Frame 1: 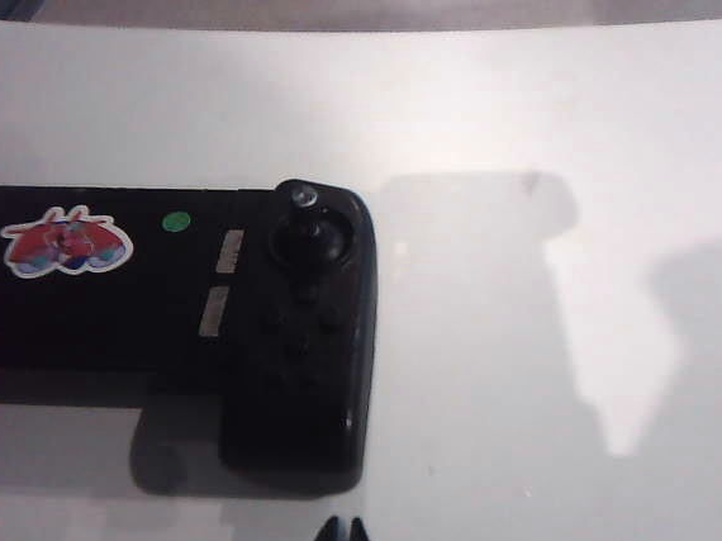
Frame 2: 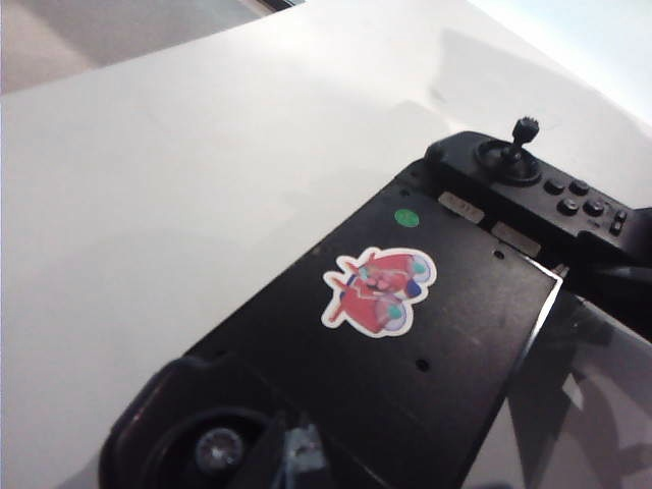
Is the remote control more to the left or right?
right
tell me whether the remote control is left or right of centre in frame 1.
left
